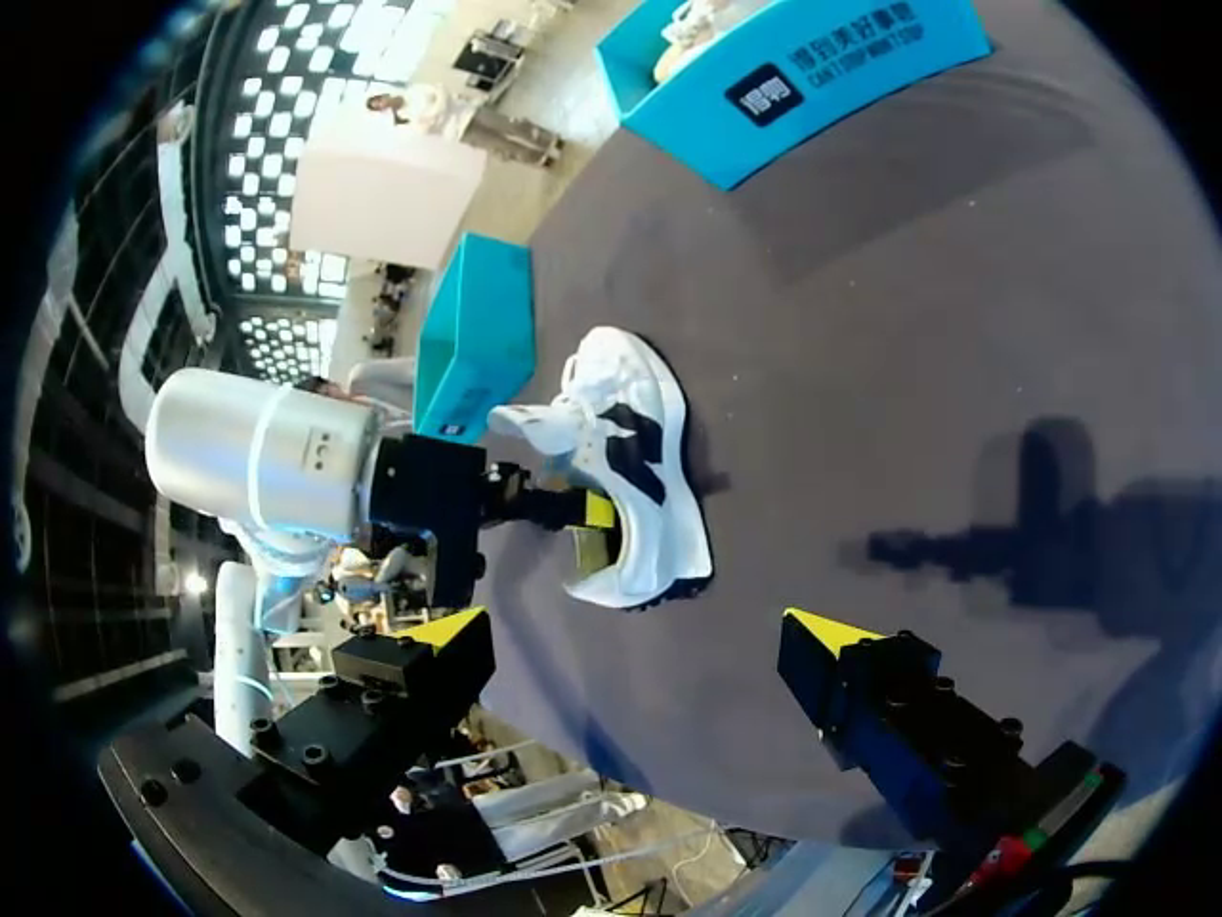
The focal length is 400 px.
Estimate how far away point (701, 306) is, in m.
0.368
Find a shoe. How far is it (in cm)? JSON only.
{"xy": [617, 415], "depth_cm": 35.8}
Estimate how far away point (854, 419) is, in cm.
25.6
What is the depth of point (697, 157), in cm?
29.0
